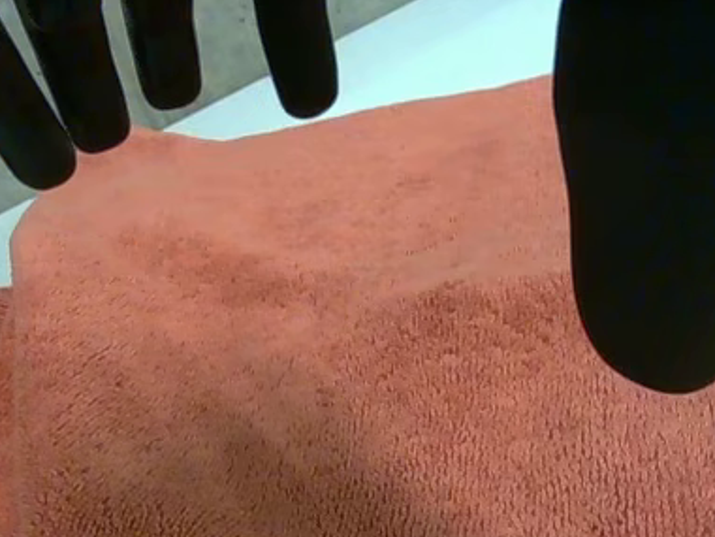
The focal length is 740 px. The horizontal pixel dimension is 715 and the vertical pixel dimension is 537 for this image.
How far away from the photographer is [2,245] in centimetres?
55.0

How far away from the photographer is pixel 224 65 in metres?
0.69

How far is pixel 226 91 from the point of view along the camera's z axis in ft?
2.29

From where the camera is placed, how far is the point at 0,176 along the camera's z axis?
59.5cm

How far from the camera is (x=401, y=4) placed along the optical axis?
0.78 m
